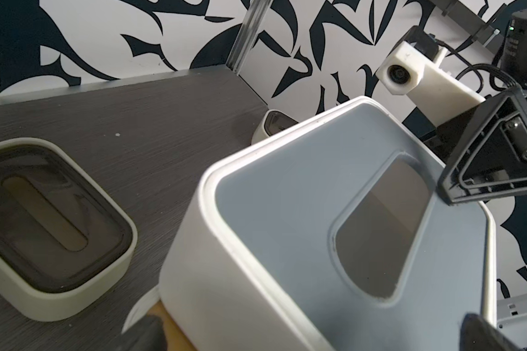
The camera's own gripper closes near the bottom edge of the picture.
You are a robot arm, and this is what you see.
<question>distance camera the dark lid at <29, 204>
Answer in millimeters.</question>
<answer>341</answer>
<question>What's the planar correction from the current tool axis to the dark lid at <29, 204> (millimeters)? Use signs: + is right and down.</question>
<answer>-306, 106</answer>
